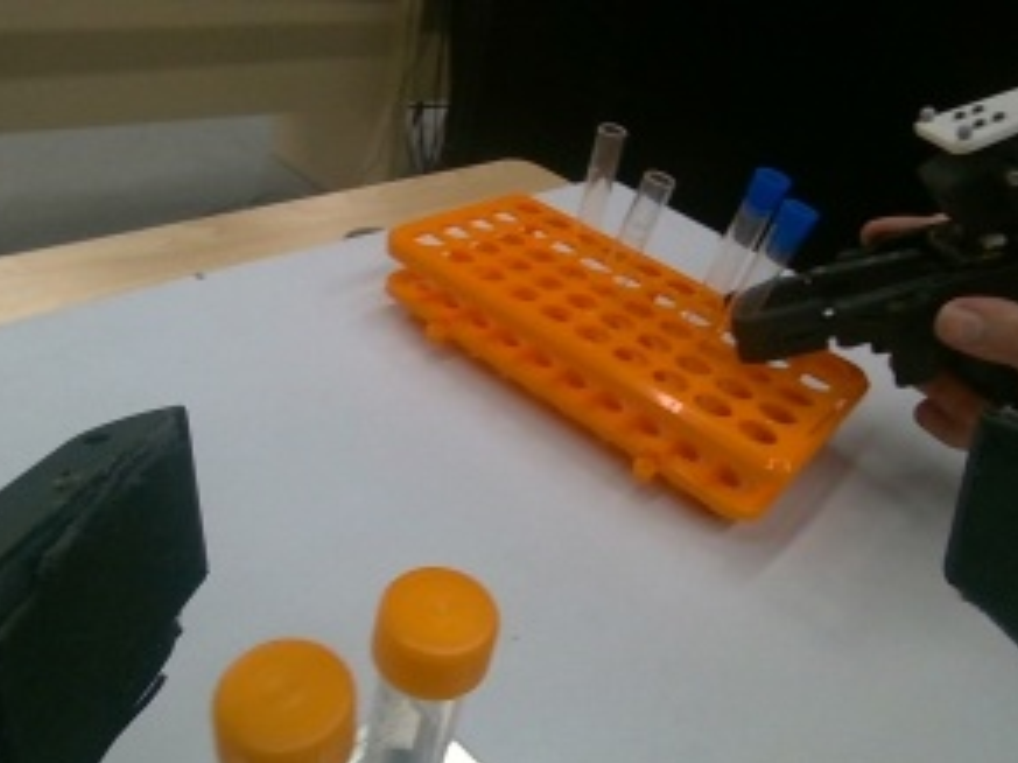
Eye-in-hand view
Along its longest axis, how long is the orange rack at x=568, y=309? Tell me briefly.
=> About 9.5 in.
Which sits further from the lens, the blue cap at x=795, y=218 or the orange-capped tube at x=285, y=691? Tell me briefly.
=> Farther: the blue cap
